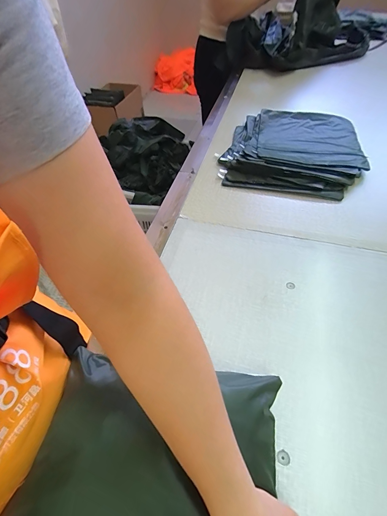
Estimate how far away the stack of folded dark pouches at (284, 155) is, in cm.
71.6
